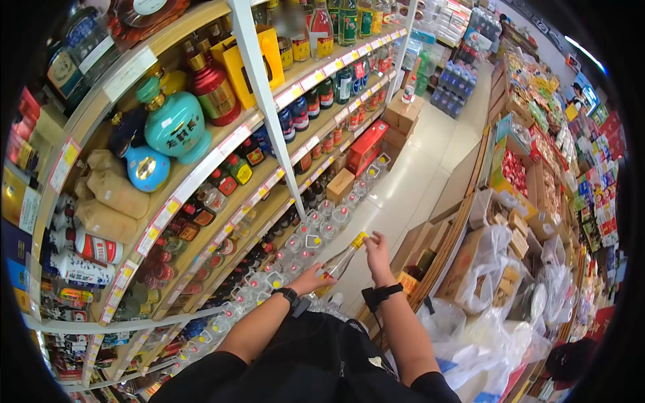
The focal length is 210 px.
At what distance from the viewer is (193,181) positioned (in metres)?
0.426

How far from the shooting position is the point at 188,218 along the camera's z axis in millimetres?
594

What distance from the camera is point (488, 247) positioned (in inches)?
24.70

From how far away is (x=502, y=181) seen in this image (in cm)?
65.8

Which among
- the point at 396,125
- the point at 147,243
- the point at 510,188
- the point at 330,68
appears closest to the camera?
the point at 147,243

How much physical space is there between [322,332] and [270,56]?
65.3 centimetres

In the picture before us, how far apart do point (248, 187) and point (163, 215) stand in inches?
14.15

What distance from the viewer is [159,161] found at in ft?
1.137

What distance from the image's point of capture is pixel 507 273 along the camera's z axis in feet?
1.980

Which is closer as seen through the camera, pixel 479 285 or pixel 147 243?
pixel 147 243

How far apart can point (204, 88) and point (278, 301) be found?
53.7 centimetres

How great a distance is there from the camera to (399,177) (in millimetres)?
2913

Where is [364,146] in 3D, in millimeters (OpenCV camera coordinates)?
(295, -366, 1248)

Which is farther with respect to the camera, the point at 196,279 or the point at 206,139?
the point at 196,279

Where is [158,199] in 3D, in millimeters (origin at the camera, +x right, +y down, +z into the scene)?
(-388, -12, 394)

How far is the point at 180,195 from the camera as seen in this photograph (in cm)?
41.3

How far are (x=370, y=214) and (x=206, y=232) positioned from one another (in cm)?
144.0

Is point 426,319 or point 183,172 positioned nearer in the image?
point 183,172

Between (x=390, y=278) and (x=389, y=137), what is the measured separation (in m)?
1.214

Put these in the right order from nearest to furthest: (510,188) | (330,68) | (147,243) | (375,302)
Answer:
(147,243), (375,302), (330,68), (510,188)

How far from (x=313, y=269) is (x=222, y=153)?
1.408 feet

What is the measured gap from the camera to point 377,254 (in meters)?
0.508

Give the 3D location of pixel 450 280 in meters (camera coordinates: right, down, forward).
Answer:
(0.543, 0.311, 0.676)
